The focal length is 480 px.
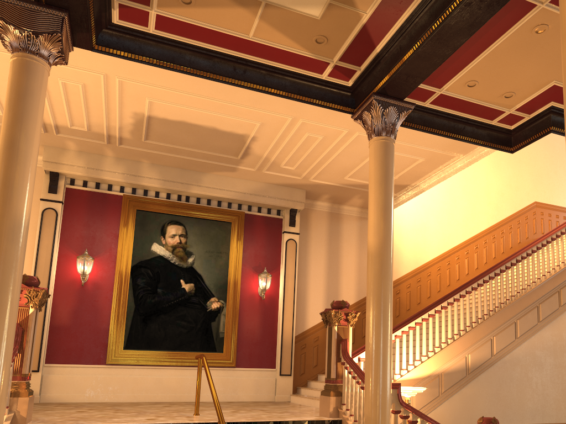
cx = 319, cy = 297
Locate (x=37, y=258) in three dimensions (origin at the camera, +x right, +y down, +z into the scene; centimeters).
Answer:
(-533, -74, 903)

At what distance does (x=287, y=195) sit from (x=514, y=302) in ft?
17.6

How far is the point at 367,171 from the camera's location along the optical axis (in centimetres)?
997

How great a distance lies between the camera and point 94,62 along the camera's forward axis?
6.55 meters

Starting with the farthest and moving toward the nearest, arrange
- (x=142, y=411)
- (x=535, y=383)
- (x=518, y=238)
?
(x=518, y=238) > (x=535, y=383) > (x=142, y=411)

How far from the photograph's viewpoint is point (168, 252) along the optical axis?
33.0 feet

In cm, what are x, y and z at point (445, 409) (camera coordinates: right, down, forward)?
(212, 187, 803)

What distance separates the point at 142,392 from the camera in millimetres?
9512

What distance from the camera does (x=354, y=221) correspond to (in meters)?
12.2

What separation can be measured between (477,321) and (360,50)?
16.1ft

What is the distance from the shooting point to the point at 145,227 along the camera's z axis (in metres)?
9.94

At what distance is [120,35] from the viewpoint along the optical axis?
226 inches

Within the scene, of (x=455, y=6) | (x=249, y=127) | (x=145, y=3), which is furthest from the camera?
(x=249, y=127)

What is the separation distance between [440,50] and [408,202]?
291 inches

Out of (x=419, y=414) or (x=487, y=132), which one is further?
(x=487, y=132)

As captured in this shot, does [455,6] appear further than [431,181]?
No

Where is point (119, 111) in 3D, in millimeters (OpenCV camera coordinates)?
(-3307, -3017, 7798)

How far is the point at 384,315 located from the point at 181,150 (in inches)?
217

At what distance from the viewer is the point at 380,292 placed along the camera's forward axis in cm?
624

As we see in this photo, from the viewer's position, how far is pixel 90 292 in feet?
30.8

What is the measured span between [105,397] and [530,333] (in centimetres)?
813

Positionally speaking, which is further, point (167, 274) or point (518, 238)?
point (518, 238)

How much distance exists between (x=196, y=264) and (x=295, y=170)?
286cm
